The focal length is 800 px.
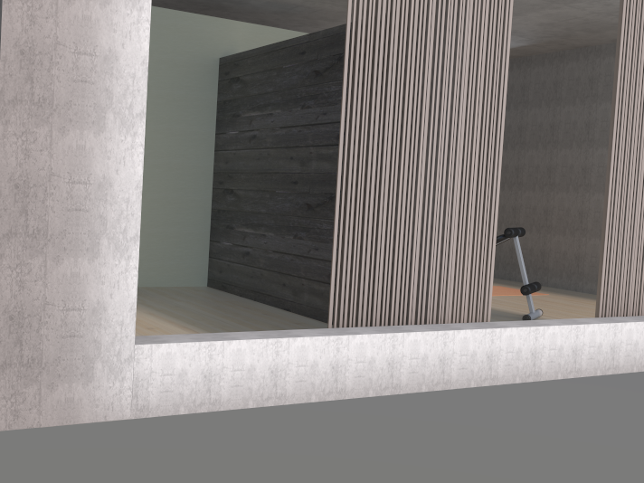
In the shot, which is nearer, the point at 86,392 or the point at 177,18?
the point at 86,392

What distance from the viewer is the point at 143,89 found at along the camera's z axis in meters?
3.19

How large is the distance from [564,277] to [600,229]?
2.37ft

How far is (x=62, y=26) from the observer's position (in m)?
3.00

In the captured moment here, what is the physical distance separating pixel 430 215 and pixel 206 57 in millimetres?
3774

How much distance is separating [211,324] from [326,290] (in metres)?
0.90

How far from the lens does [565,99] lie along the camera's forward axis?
948 centimetres

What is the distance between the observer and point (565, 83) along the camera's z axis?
9.48 m

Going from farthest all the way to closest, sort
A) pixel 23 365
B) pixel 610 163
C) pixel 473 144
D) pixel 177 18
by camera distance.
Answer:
pixel 177 18, pixel 610 163, pixel 473 144, pixel 23 365

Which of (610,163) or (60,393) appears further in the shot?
(610,163)

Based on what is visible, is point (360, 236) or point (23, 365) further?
point (360, 236)

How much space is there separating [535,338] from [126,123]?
103 inches

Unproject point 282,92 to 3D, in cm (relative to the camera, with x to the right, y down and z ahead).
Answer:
(-32, -120, 643)

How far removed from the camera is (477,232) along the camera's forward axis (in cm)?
453

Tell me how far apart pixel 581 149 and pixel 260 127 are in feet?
14.1

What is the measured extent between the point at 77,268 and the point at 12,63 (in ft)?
2.66

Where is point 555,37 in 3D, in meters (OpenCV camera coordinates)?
(2.52, -2.20, 8.81)

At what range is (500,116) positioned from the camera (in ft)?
15.0

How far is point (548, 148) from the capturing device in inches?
381

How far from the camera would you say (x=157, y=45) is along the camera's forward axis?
709cm

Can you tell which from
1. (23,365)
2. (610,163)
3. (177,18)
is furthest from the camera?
(177,18)

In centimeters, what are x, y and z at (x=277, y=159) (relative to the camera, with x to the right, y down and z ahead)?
(-36, -66, 648)

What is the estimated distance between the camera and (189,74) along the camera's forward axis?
7.27m
